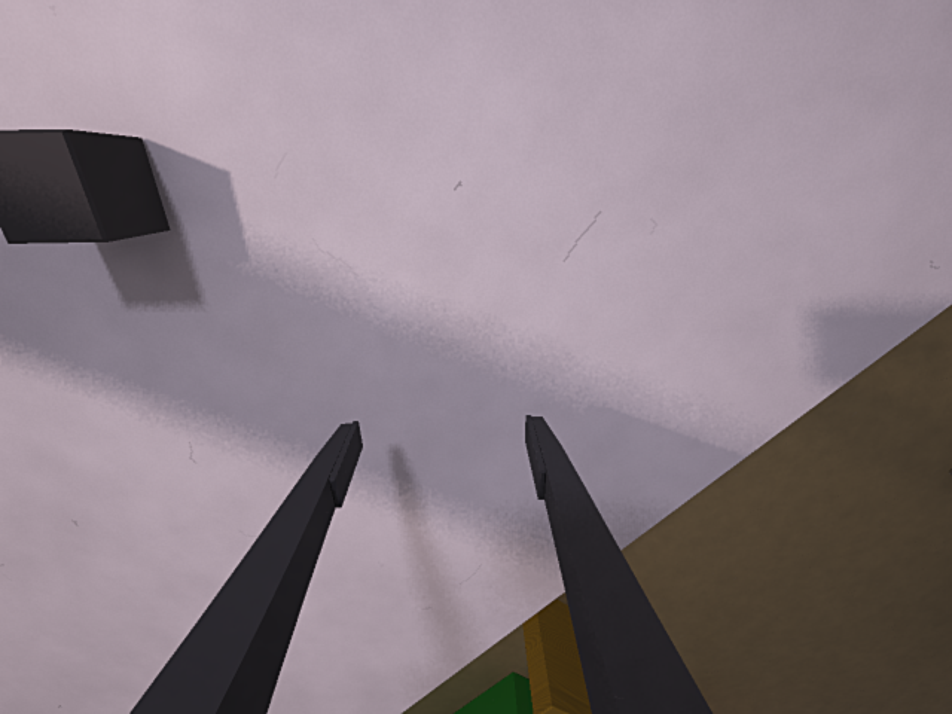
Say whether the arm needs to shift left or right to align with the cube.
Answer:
Left
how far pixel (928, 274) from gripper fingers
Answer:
~7.5 inches
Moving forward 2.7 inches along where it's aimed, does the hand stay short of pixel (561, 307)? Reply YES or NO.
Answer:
NO
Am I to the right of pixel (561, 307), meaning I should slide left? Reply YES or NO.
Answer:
NO
